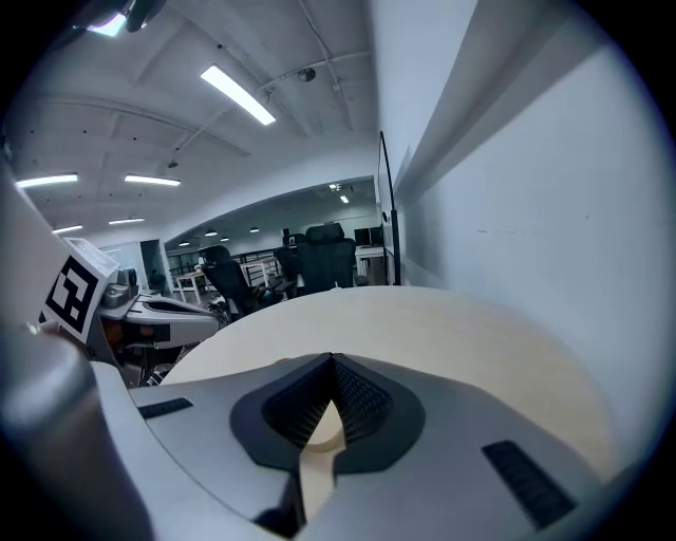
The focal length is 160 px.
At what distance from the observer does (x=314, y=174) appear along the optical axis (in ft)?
9.439

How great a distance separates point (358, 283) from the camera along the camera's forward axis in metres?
0.995

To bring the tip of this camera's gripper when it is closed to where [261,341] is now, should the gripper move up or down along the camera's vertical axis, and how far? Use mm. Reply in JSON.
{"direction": "down", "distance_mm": 162}

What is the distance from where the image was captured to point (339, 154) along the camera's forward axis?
271.3cm

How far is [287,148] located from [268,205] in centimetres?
237.2

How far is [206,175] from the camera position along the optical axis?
3177 millimetres

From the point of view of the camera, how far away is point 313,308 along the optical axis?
24.99 inches

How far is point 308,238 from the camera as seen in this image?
4.623 ft

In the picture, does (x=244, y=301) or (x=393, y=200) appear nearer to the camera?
(x=393, y=200)

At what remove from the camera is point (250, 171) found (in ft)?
9.962

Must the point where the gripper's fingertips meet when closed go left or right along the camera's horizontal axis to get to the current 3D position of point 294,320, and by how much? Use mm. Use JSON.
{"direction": "left", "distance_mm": 149}

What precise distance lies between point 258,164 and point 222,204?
1376 mm

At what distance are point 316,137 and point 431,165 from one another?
2896mm

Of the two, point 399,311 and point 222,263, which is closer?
point 399,311

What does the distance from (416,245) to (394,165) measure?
0.889 meters

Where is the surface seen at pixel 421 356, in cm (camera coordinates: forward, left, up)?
(30.3, -18.7, -19.2)

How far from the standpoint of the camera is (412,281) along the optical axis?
1915 millimetres

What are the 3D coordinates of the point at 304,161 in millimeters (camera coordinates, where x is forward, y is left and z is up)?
(2841, 670, 2233)

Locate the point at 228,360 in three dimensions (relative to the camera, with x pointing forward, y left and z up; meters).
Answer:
(0.341, 0.290, -0.242)

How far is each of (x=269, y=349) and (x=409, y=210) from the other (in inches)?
77.37

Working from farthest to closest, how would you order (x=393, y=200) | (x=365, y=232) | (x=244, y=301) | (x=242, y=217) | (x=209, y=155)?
(x=242, y=217), (x=365, y=232), (x=209, y=155), (x=244, y=301), (x=393, y=200)

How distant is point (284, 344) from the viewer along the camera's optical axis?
16.16 inches

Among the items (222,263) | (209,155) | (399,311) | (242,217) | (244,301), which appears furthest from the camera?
(242,217)

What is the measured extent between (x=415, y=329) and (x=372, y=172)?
3.077 metres

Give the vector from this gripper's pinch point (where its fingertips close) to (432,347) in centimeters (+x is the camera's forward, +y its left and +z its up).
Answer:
(21.6, -23.2, -12.9)

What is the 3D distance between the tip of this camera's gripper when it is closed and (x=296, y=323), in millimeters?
457

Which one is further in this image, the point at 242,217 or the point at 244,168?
the point at 242,217
